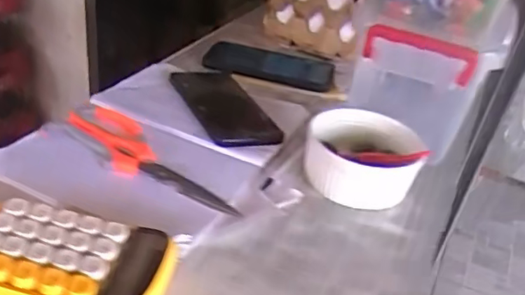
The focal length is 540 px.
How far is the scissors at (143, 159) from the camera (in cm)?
49.3
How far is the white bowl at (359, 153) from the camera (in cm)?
52.7
